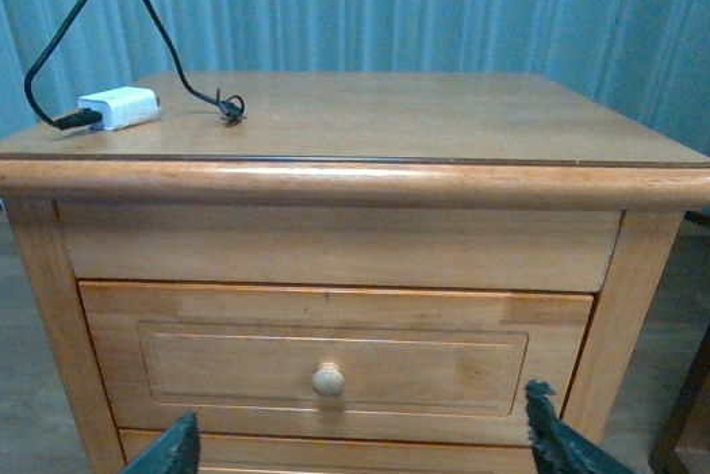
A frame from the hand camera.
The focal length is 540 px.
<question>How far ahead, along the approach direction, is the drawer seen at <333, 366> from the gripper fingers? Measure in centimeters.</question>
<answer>~26.0 centimetres</answer>
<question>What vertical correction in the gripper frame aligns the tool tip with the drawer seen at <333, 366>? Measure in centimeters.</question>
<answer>down by 18.0 centimetres</answer>
